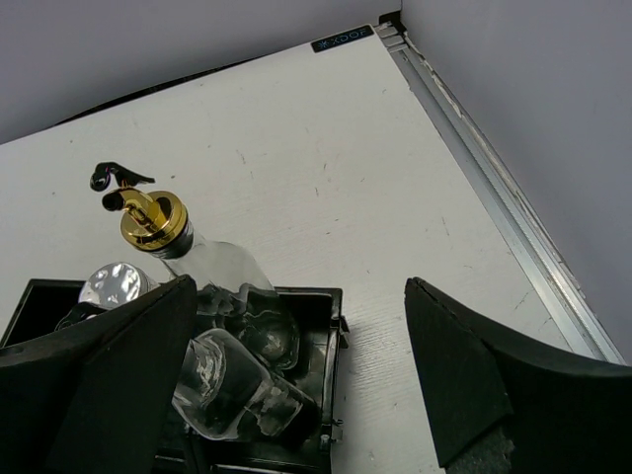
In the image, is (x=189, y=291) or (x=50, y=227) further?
(x=50, y=227)

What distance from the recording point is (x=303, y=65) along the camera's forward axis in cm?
66.2

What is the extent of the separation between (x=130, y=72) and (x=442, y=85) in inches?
21.66

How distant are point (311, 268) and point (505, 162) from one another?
1.014 ft

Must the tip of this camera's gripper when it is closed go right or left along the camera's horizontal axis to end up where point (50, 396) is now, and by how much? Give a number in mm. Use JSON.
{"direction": "left", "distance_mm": 41}

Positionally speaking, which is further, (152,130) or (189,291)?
(152,130)

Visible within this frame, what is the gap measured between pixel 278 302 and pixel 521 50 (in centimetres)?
38.3

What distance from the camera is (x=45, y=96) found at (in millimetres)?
693

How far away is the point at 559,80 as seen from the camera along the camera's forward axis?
0.387 meters

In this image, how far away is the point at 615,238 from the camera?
381mm

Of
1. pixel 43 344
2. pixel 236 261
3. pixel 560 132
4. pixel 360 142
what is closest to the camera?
pixel 43 344

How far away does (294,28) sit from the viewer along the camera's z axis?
68.5cm

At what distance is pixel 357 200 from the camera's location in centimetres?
50.6

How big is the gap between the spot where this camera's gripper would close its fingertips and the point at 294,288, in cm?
22.9

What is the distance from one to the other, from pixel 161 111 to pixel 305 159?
29.9 centimetres

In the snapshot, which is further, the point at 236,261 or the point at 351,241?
the point at 351,241

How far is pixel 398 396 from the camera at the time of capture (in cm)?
38.3

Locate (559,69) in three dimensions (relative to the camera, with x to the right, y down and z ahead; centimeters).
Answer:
(24.3, -17.3, 38.3)

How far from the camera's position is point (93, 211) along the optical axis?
58.0cm

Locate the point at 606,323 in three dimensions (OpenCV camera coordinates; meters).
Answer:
(0.309, 0.086, 0.406)

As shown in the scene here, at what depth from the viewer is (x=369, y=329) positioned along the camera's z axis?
0.422 m

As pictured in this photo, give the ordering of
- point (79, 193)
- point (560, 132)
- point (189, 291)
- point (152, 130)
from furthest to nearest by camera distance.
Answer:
point (152, 130), point (79, 193), point (560, 132), point (189, 291)

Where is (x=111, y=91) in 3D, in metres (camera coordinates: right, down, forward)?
(-0.384, -0.284, 0.717)

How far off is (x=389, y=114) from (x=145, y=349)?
0.540 m

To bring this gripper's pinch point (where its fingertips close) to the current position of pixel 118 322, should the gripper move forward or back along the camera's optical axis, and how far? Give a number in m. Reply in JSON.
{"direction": "back", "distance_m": 0.055}

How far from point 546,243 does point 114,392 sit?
49.9 cm

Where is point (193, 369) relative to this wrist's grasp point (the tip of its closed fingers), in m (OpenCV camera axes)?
(-0.055, 0.047, 0.042)
